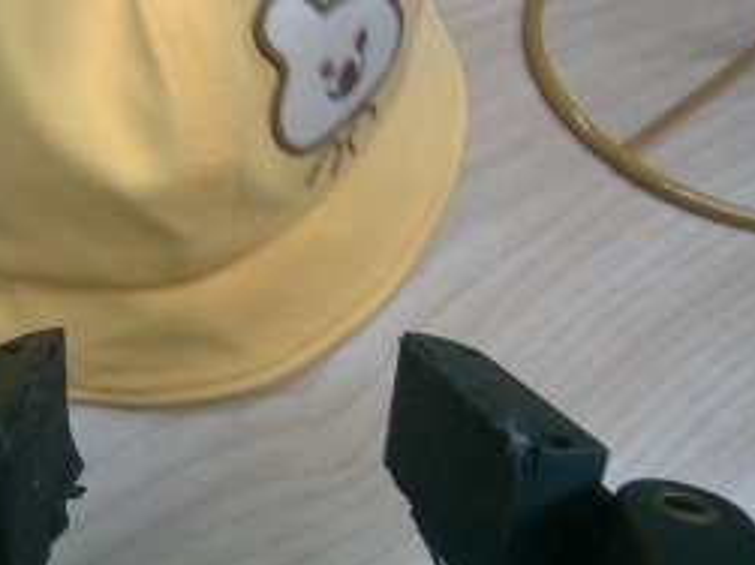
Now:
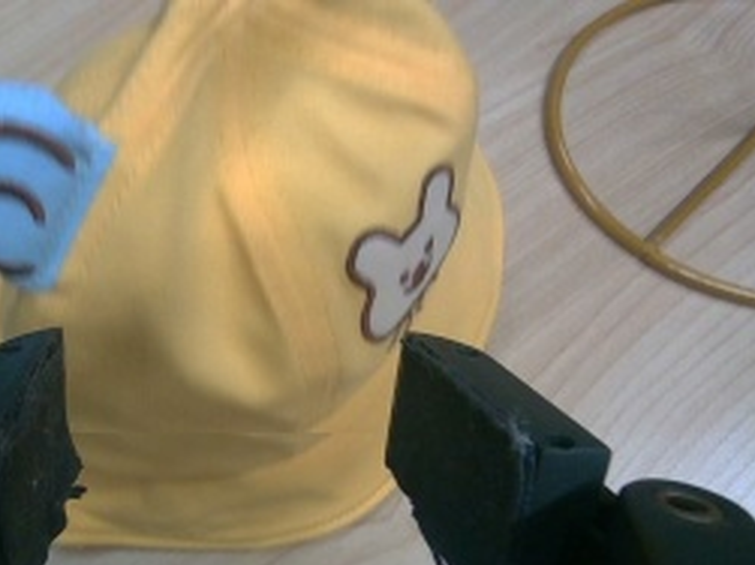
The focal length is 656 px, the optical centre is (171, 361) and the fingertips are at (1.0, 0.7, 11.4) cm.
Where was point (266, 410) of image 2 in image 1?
[149, 203]
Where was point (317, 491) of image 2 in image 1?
[219, 338]
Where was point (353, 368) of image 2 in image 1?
[263, 182]
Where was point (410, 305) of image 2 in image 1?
[339, 121]
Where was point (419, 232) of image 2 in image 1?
[347, 11]
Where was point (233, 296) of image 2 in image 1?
[113, 45]
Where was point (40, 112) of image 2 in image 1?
out of view
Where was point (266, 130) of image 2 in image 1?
out of view
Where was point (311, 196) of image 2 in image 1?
out of view
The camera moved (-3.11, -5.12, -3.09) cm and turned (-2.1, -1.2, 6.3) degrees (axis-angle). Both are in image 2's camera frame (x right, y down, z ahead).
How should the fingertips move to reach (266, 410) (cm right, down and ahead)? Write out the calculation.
Same point in image 1: (149, 203)
Lens distortion: small
With the camera's turn undone = (149, 203) rotated by (2.1, 1.2, -6.3) degrees = (144, 180)
Disparity in y = 180 - 410 = -230 px
Pixels from centre = 180 - 361 = -181 px
Depth = (focal length × move down - pixels from centre × move ahead) / disparity = (656 × (-5.12) - (-181) × (-3.09)) / (-230) = (-3358.72 - 559.29) / (-230) = -3918.01 / (-230) = 17.0 cm
Right of the camera = (x - centre x) × depth / focal length = (266 - 171) × 17.0 / 656 = 2.5 cm
Down from the camera = (y - centre y) × depth / focal length = (410 - 361) × 17.0 / 656 = 1.3 cm
From the fingertips = (right, down, depth) - fingertips = (2.5, 1.3, 17.0) - (1.0, 0.7, 11.4) = (1.5, 0.6, 5.6) cm
Between the fingers? no
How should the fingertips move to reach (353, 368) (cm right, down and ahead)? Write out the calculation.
Same point in image 1: (263, 182)
Lens distortion: small
With the camera's turn undone = (263, 182) rotated by (2.1, 1.2, -6.3) degrees = (256, 145)
Disparity in y = 145 - 368 = -223 px
Pixels from centre = 145 - 361 = -216 px
Depth = (focal length × move down - pixels from centre × move ahead) / disparity = (656 × (-5.12) - (-216) × (-3.09)) / (-223) = (-3358.72 - 667.44) / (-223) = -4026.16 / (-223) = 18.1 cm
Right of the camera = (x - centre x) × depth / focal length = (353 - 171) × 18.1 / 656 = 5.0 cm
Down from the camera = (y - centre y) × depth / focal length = (368 - 361) × 18.1 / 656 = 0.2 cm
From the fingertips = (right, down, depth) - fingertips = (5.0, 0.2, 18.1) - (1.0, 0.7, 11.4) = (4.0, -0.5, 6.7) cm
Between the fingers? no
